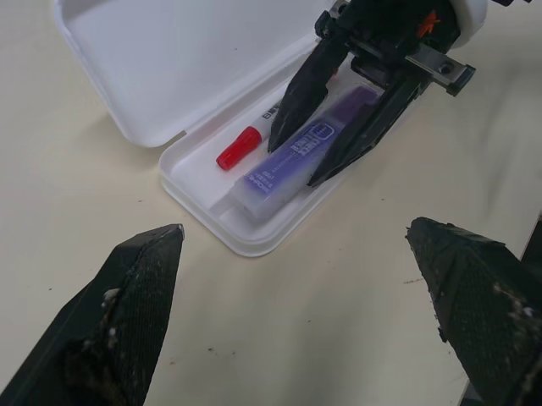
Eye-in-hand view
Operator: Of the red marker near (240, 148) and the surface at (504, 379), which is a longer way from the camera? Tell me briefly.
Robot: the red marker near (240, 148)
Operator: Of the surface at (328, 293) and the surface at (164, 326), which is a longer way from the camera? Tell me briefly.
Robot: the surface at (328, 293)
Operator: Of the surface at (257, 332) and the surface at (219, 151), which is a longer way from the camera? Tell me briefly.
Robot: the surface at (219, 151)
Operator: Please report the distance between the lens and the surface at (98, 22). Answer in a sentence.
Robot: The depth is 16.3 cm.
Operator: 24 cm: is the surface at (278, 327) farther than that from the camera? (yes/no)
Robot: No
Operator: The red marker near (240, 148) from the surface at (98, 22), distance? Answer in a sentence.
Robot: It comes to 9.8 cm.
